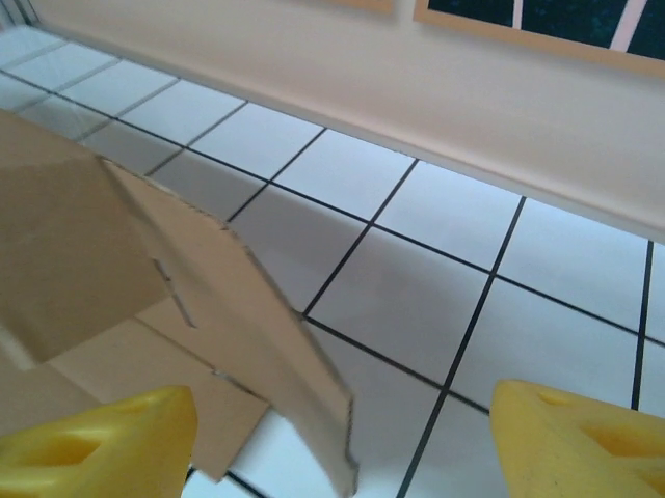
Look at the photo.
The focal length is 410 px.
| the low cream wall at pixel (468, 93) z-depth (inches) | 14.2 |
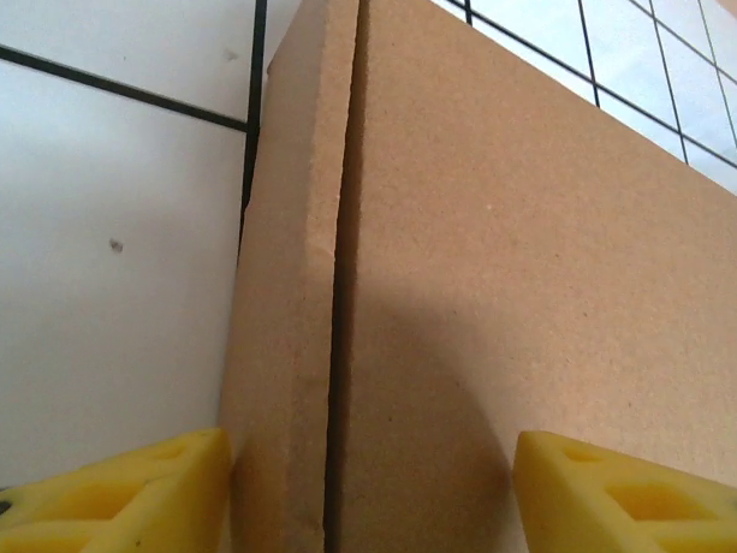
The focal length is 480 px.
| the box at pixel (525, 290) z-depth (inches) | 4.7 |
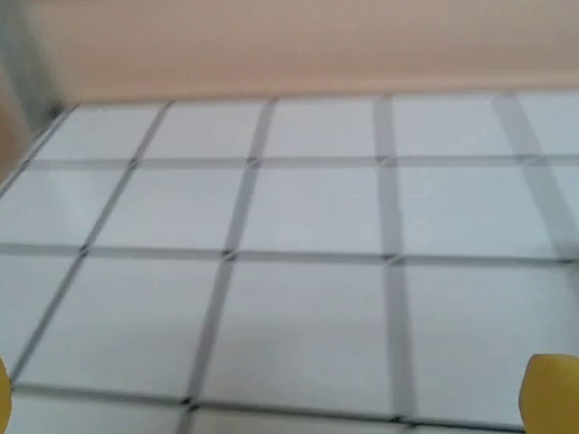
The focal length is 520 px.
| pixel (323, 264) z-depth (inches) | 12.3 |
